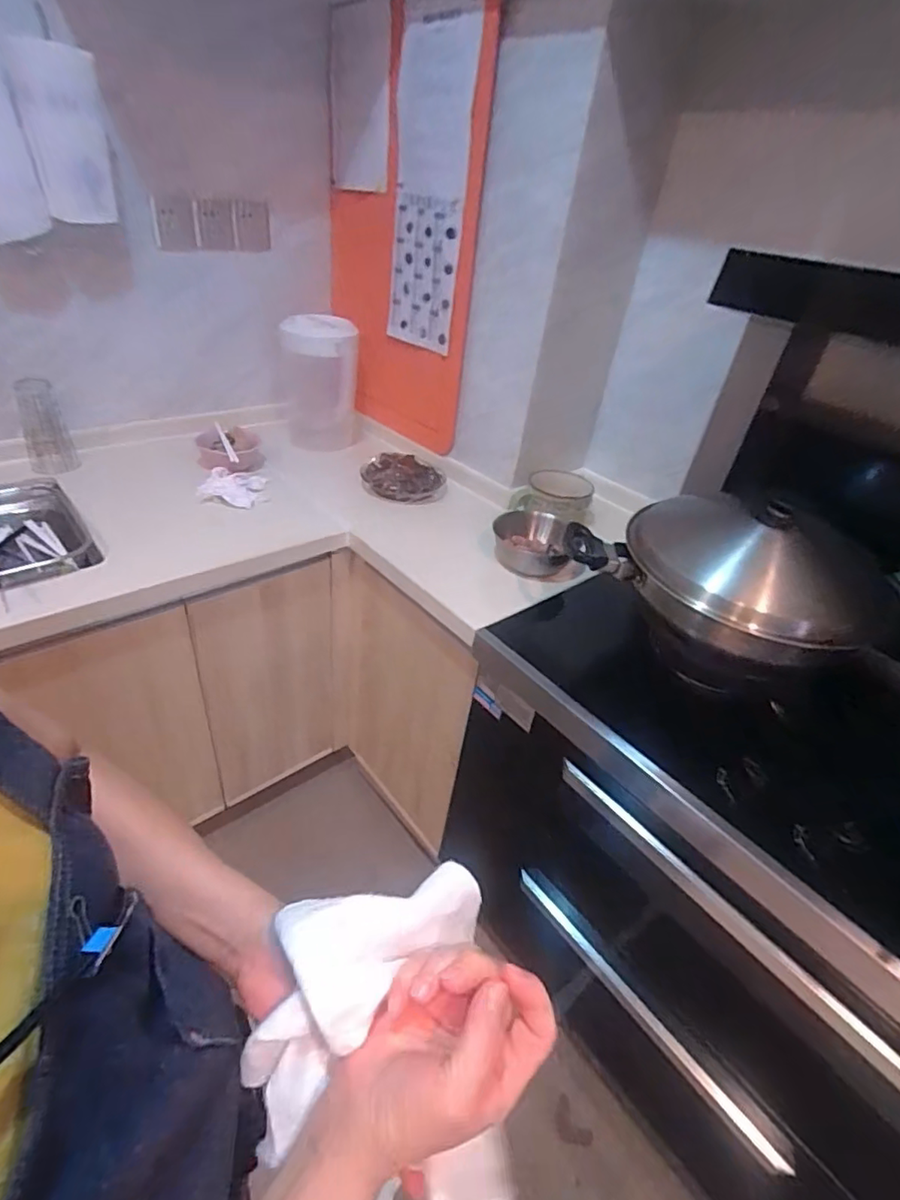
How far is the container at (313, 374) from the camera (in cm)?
141.5
